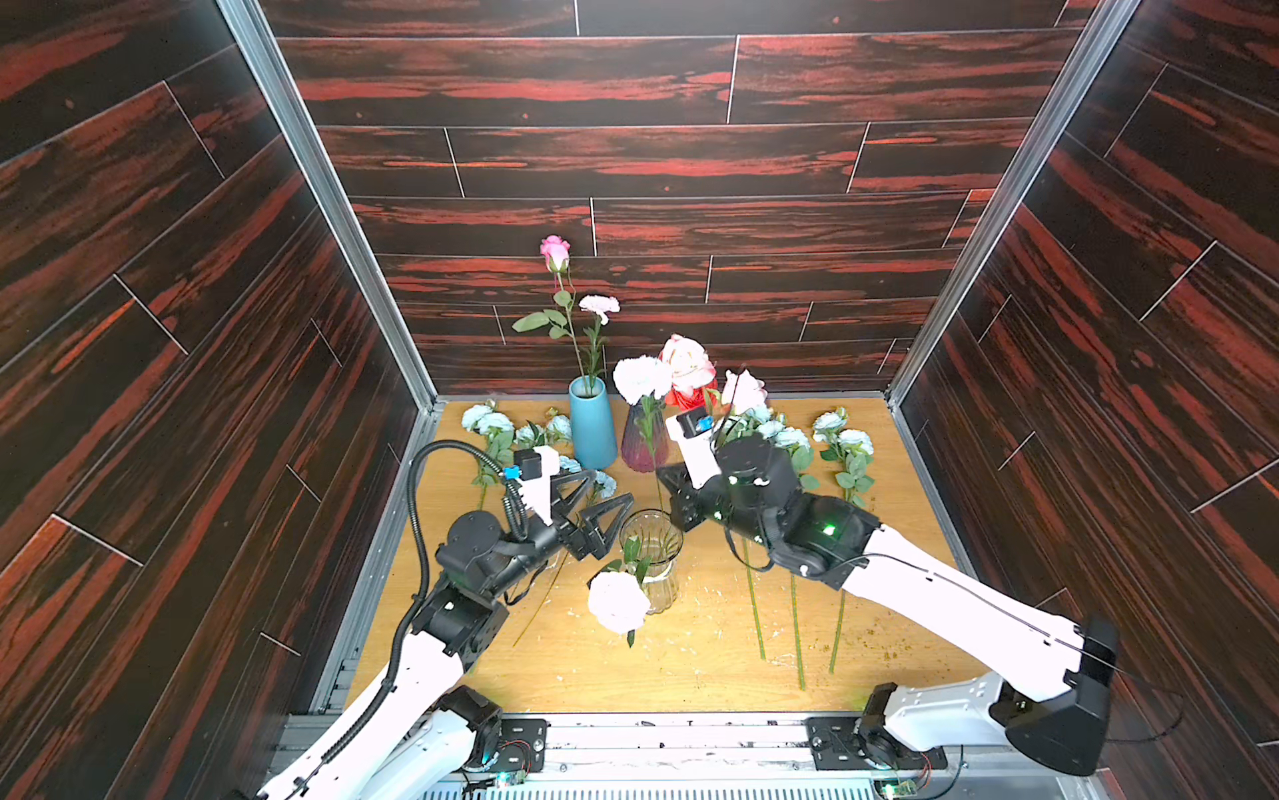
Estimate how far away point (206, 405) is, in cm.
62.8
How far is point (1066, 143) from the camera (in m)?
0.773
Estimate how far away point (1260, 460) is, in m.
0.520
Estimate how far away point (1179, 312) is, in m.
0.598
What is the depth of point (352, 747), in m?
0.437
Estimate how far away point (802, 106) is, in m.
0.749
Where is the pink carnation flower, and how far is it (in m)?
(603, 305), 0.892 m
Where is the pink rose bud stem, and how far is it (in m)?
(555, 249), 0.860 m
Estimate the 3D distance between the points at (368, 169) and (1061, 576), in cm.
132.0
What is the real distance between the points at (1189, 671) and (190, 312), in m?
1.296
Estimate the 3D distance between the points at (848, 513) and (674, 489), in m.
0.190
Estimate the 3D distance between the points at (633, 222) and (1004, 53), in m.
0.598
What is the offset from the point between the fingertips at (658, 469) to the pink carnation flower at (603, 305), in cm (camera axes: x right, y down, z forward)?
-9.1, -28.9, 20.8
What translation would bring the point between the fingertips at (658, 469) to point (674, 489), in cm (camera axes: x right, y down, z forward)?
1.4, 1.8, -10.6
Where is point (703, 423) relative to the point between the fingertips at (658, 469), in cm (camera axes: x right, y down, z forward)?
4.6, -5.8, -12.3
